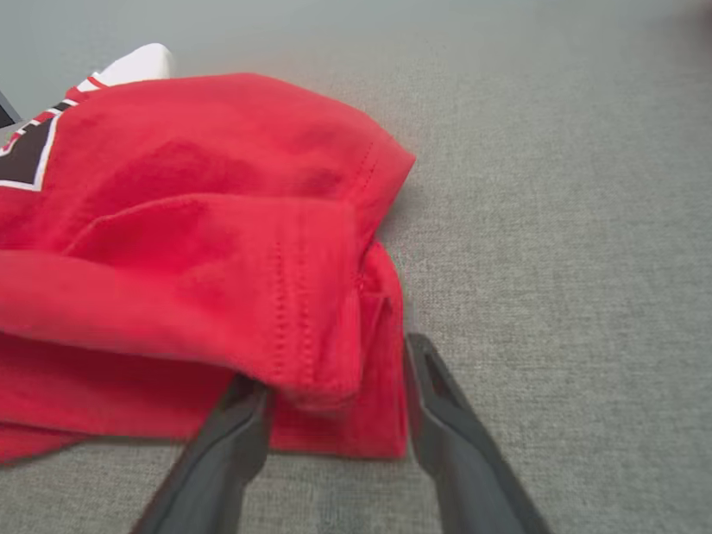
Q1. What's the depth to the surface at (663, 200)? Tell me briefly.
A1. Looks like 6.0 inches.

Q2. What's the depth to the surface at (547, 258)? Tell me briefly.
A2. Looks like 5.8 inches.

Q3. What's the depth to the surface at (326, 503)? Tell me briefly.
A3. Looks like 4.4 inches.

Q4. What's the depth to the surface at (534, 252)? Tell me briefly.
A4. Looks like 5.9 inches.

